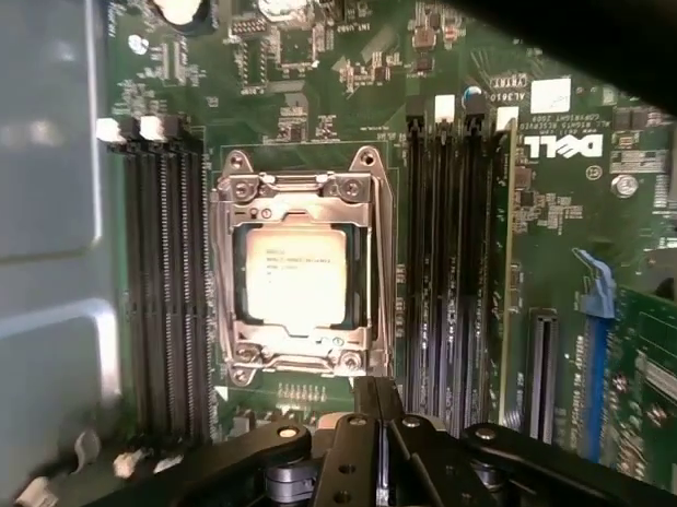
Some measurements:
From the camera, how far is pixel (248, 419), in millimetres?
roughly 186 mm
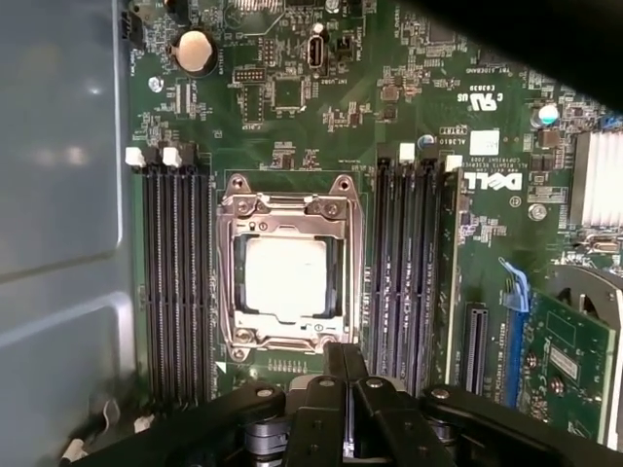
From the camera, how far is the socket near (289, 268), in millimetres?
roughly 195 mm
